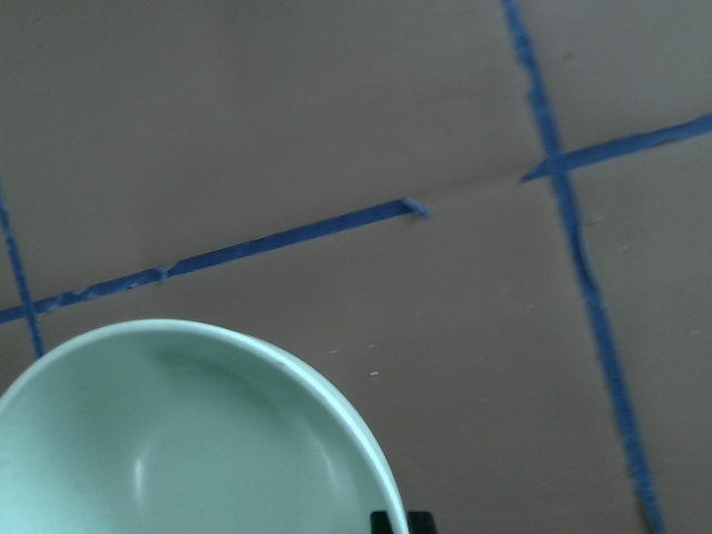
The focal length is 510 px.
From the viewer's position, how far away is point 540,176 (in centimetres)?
29.4

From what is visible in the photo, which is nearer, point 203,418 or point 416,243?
point 203,418

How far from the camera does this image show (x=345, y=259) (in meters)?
0.327

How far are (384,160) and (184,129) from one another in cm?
14.3

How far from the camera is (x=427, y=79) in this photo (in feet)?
1.009

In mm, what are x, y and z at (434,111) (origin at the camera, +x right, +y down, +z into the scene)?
(46, -92, 307)

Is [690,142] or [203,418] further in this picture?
[690,142]

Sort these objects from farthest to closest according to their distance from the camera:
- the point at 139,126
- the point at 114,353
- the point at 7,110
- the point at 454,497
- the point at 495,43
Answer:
1. the point at 7,110
2. the point at 139,126
3. the point at 454,497
4. the point at 495,43
5. the point at 114,353

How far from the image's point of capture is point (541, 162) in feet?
0.963

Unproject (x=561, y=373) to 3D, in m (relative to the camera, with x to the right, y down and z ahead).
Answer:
(0.118, 0.062, 0.298)

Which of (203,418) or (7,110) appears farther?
(7,110)

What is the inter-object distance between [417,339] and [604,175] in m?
0.142

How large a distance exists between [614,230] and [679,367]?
83 millimetres

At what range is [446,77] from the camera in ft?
0.999

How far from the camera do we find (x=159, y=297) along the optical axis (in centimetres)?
36.5

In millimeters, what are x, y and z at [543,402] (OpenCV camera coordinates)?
(109, 80, 301)

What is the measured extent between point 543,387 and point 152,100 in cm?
31.7

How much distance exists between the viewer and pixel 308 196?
332 mm

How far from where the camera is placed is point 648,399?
0.940ft

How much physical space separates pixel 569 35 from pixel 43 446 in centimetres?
31.8

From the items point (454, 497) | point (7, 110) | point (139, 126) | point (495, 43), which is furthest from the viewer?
point (7, 110)

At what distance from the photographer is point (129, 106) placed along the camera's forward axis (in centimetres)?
36.2

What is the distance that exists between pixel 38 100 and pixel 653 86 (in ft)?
1.352
